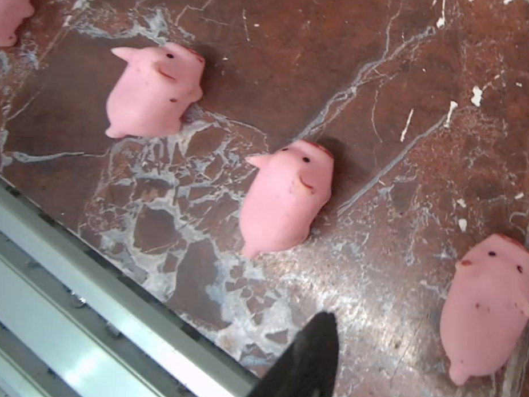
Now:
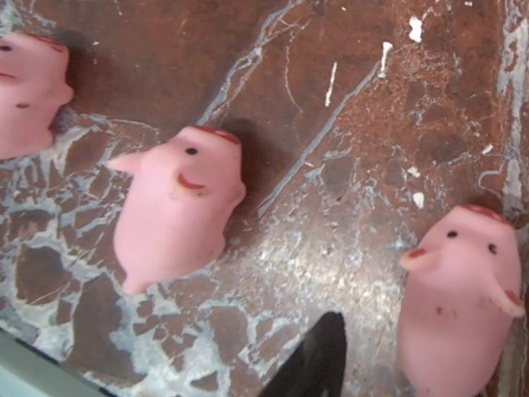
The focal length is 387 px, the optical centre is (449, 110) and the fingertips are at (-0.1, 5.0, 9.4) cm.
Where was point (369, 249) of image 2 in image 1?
[419, 255]
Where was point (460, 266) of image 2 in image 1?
[496, 277]
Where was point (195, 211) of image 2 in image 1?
[303, 204]
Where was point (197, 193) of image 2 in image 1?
[308, 191]
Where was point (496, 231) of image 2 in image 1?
[522, 257]
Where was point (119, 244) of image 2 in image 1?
[244, 220]
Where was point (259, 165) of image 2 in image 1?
[343, 177]
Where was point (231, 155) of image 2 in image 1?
[329, 166]
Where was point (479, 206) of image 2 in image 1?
[509, 237]
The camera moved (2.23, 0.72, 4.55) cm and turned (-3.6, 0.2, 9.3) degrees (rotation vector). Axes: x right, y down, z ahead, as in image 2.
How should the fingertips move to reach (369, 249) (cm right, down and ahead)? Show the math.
Same point in image 1: (419, 255)
Lens distortion: small
With the camera's turn undone = (419, 255) rotated by (3.6, -0.2, -9.3) degrees = (440, 231)
Disparity in x = 440 − 369 = 71 px
Pixels from centre = 440 − 449 = -9 px
Depth = (focal length × move right − pixels from centre × move ahead) ÷ disparity = (387 × 2.23 − (-9) × 4.55) ÷ 71 = (863.01 − (-40.95)) ÷ 71 = 903.96 ÷ 71 = 12.7 cm
Right of the camera ≈ -2.6 cm
Down from the camera ≈ 4.3 cm
Offset = (right, down, depth) − fingertips = (-2.6, 4.3, 12.7) − (-0.1, 5.0, 9.4) = (-2.5, -0.7, 3.3) cm
Would the fingertips close on that exact spot? no
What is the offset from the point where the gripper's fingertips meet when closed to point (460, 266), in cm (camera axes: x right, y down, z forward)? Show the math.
Same point in image 1: (496, 277)
Lens distortion: small
With the camera's turn undone = (496, 277) rotated by (3.6, -0.2, -9.3) degrees = (517, 240)
Disparity in x = 517 − 460 = 57 px
Pixels from centre = 517 − 449 = 68 px
Depth = (focal length × move right − pixels from centre × move ahead) ÷ disparity = (387 × 2.23 − 68 × 4.55) ÷ 57 = (863.01 − 309.4) ÷ 57 = 553.61 ÷ 57 = 9.7 cm
Right of the camera ≈ 0.3 cm
Down from the camera ≈ 3.7 cm
Offset = (right, down, depth) − fingertips = (0.3, 3.7, 9.7) − (-0.1, 5.0, 9.4) = (0.4, -1.3, 0.3) cm
Would the fingertips close on that exact spot? maybe
